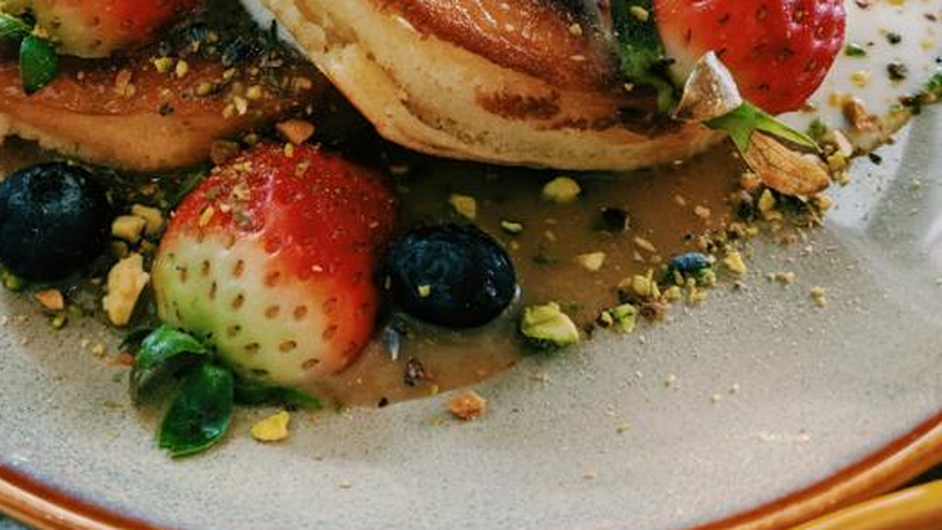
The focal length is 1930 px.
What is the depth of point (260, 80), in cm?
29.3
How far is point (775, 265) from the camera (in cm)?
27.5
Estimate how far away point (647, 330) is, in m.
0.269
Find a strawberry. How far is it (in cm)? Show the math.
Location: (278, 262)
Endpoints: (202, 339), (366, 170)
Span in the image = √((366 − 202)² + (339 − 170)²) = 235 px
Real span ≈ 3.2 cm
Distance = focal length × real span / span in the image = 1930 × 3.2 / 235 = 26.3 cm
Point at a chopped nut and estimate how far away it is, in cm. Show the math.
Location: (125, 289)
Endpoints: (112, 323), (135, 255)
Span in the image = √((135 − 112)² + (323 − 255)²) = 72 px
Real span ≈ 1.0 cm
Distance = focal length × real span / span in the image = 1930 × 1.0 / 72 = 26.8 cm
